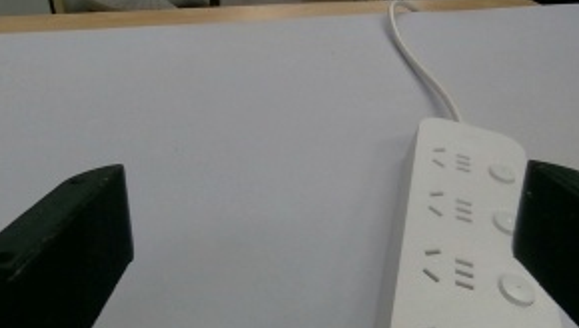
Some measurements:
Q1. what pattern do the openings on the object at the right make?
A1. They are groups of short slots, some slanted and some parallel, repeated in rows.

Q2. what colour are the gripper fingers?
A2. Black

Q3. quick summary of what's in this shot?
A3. A white power strip with its cord lies on a pale, flat surface, with two dark gripper fingers at the sides of the view.

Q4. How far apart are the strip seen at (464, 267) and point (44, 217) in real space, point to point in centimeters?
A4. roughly 17.6 cm

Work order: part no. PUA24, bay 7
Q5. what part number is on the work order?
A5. PUA24

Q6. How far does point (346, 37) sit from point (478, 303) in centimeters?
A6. roughly 33.8 cm

